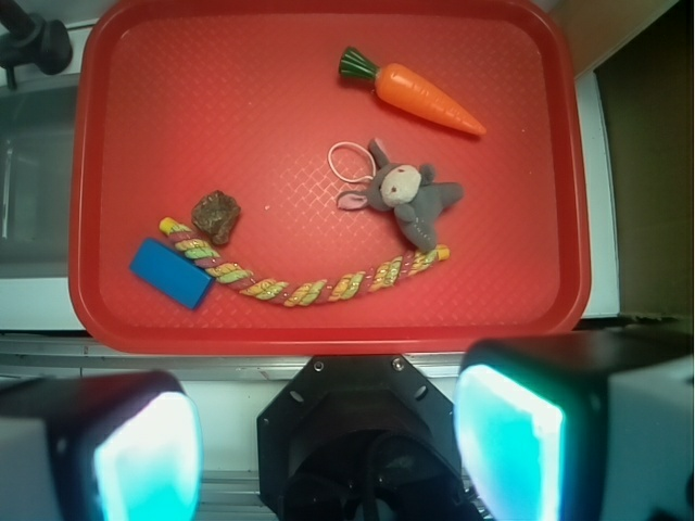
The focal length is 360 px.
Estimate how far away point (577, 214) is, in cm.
27.8
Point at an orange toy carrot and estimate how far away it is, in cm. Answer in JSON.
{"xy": [418, 94], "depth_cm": 27.2}
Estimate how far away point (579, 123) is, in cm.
28.3
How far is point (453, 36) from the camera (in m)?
0.297
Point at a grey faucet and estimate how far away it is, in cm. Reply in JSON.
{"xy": [32, 39], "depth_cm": 25.2}
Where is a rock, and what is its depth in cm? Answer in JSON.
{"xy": [217, 215], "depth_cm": 25.9}
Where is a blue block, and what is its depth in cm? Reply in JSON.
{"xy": [171, 274], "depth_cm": 26.9}
